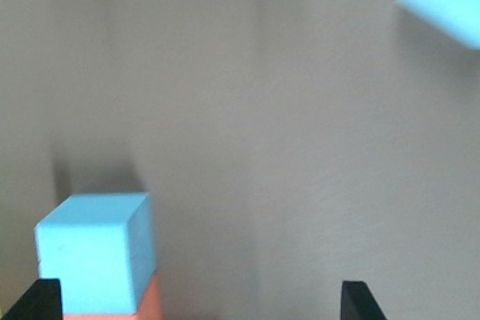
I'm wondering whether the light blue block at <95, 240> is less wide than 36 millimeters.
nope
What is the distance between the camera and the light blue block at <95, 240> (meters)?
0.29 meters
